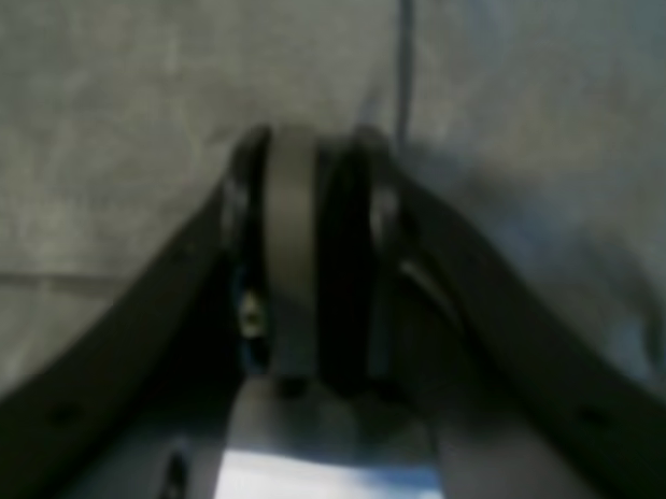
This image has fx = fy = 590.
Prompt: Compute the depth of the surface at column 490, row 112 in camera coordinates. No need to be exact.
Response: about 5 inches

Prompt: Give me the direct distance from the surface at column 490, row 112 to the surface at column 206, row 11. No need to be exact.
Response: about 3 inches

Prompt: Camera distance of the surface at column 351, row 86? No need to be exact.
Response: about 5 inches

Prompt: Tell me the distance between the camera and the surface at column 206, row 11. No need to be exact.
Response: about 5 inches

Prompt: distance camera the surface at column 592, row 66
No need to be exact.
Response: about 5 inches

Prompt: Can you tell how far the surface at column 133, row 48 is from the camera? No need to be exact.
Response: about 5 inches

Prompt: From the camera, how far is the surface at column 81, row 200? No need to be exact.
Response: about 5 inches

Prompt: For this image, determine the depth of the surface at column 483, row 196. No need to be exact.
Response: about 5 inches

